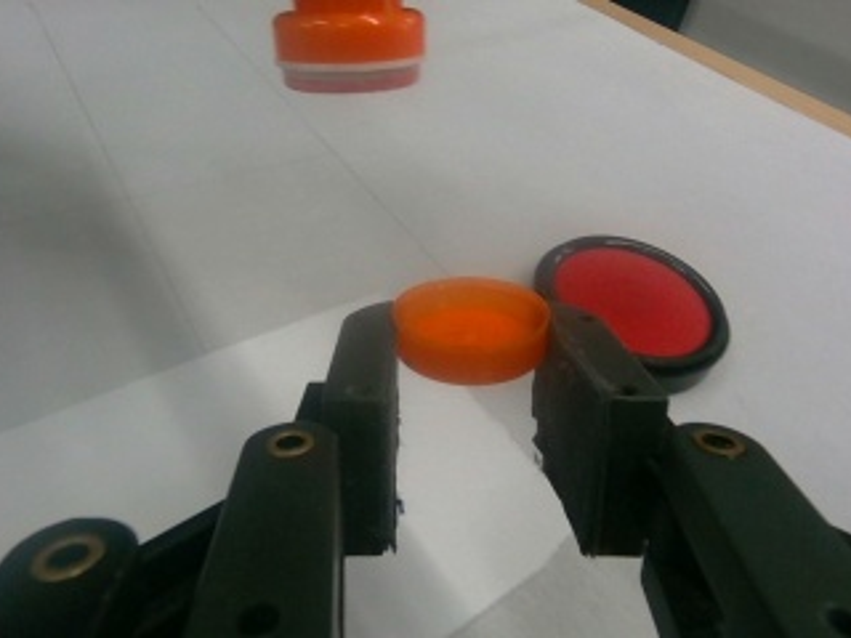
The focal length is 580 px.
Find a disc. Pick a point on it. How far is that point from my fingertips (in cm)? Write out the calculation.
Where the fingertips would meet: at (462, 352), depth ≈ 11.2 cm
Disc: at (631, 304), depth ≈ 20.0 cm
Forward = object depth − fingertip depth = 20.0 − 11.2 = 8.8 cm
Right of the fingertips ≈ 6.6 cm
Down from the fingertips ≈ -1.1 cm
Straight-line distance = √(forward² + right² + down²) = √(8.8² + 6.6² + (-1.1)²) = 11.1 cm
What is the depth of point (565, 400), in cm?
8.3
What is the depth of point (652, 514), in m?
0.072
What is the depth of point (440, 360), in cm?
8.6
